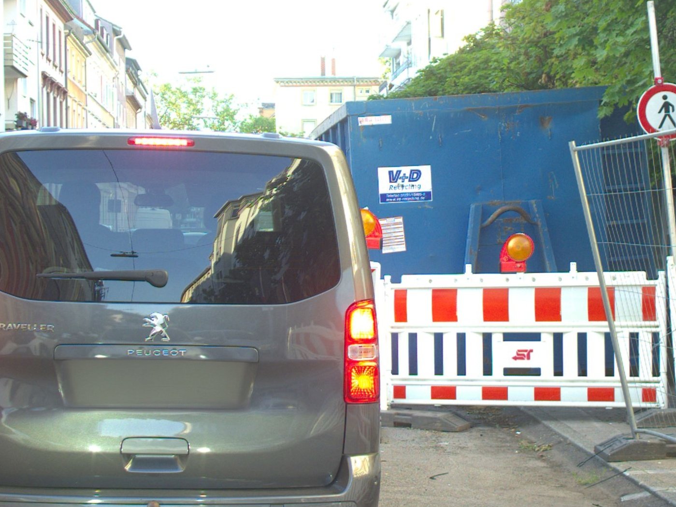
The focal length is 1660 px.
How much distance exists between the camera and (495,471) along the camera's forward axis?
34.4 feet

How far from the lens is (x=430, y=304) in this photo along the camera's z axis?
12532 millimetres

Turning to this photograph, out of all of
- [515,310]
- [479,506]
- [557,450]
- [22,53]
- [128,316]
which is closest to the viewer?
[128,316]

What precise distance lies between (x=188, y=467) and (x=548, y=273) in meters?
8.05

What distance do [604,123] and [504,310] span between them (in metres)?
2.40

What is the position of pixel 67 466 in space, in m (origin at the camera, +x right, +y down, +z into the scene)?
(-1.03, 0.81, 6.28)

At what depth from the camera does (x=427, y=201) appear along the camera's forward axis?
45.4 ft

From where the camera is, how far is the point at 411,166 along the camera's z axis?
13795 mm

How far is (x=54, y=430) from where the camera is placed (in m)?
6.28

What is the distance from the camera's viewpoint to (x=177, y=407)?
637cm

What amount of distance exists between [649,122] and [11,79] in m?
38.8

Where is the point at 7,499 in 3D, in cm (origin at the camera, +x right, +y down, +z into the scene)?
(-125, 93, 625)

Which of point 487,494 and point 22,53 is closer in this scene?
point 487,494

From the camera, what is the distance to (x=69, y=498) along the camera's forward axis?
20.6 ft

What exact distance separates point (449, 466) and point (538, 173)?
392 centimetres

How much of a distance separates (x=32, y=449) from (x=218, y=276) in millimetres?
974

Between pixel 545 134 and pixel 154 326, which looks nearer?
pixel 154 326

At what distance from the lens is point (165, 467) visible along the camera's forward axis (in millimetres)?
6325

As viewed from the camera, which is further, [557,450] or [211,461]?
[557,450]

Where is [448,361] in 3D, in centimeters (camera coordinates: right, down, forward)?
(92, 90, 1390)

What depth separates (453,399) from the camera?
40.9 ft

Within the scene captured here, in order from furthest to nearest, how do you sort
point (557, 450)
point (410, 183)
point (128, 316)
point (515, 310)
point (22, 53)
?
point (22, 53), point (410, 183), point (515, 310), point (557, 450), point (128, 316)

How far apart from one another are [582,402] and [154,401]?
6.37m
